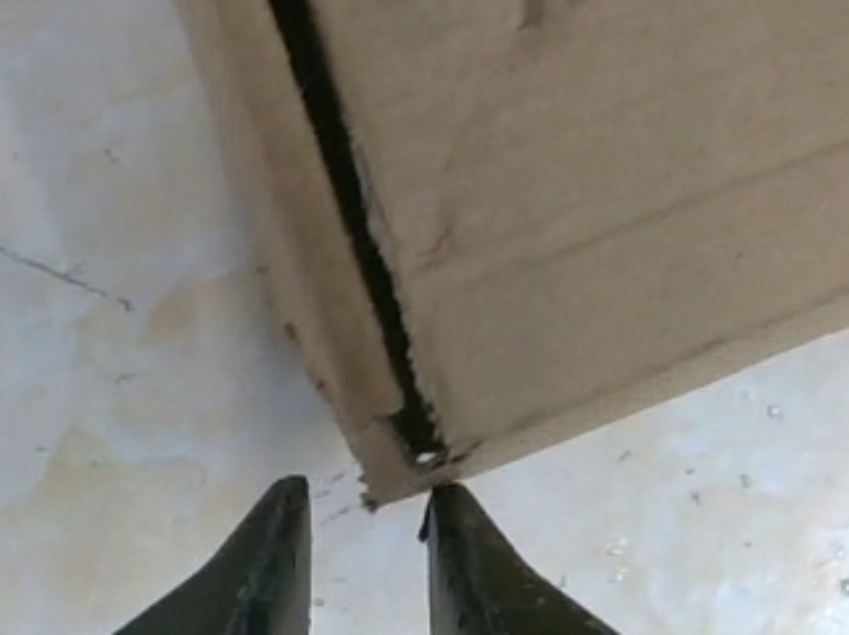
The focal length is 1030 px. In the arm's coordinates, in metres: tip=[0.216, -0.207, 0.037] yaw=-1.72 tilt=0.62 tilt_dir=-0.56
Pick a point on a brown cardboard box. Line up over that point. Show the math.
Brown cardboard box: pixel (634, 67)
Spot straight below the gripper: (340, 446)
Gap right in the image ≈ 0.014 m
Gap up in the image ≈ 0.062 m
Image right, in the arm's axes = (cos(yaw), sin(yaw)) = (cos(-1.72), sin(-1.72)) = (-0.149, -0.989)
Image up, in the arm's axes = (-sin(yaw), cos(yaw)) = (0.989, -0.149)
Move = gap right × image right + gap up × image up = 0.014 × (-0.149, -0.989) + 0.062 × (0.989, -0.149) = (0.059, -0.023) m
New position = tip + move = (0.216, -0.207) + (0.059, -0.023) = (0.275, -0.230) m
Distance to move = √(0.059² + (-0.023)²) = 0.063 m
Lined up to begin with (within 0.02 m)? 0.063 ≥ 0.02, so no
